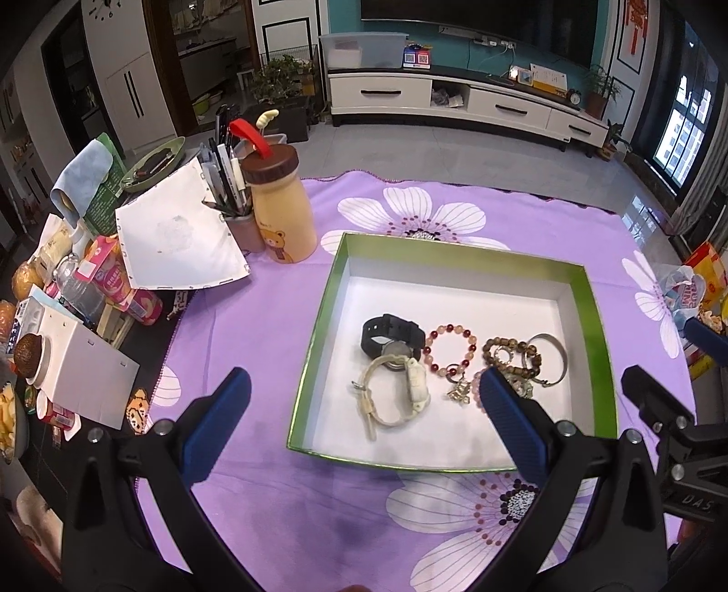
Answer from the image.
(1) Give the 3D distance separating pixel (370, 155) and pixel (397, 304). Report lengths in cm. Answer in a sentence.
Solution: It comes to 128.6 cm.
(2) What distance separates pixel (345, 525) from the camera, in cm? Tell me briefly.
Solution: Approximately 18.1 cm.
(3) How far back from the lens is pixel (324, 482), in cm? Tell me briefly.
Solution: Around 20.6 cm.
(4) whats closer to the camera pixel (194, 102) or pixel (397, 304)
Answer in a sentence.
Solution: That's pixel (397, 304).
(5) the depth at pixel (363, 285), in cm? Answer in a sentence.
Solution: I'd say 32.6 cm.
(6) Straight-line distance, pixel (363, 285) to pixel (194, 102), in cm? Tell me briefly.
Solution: Straight line: 307.6 cm.
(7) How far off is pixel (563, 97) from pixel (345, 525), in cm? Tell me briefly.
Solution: Straight line: 248.3 cm.
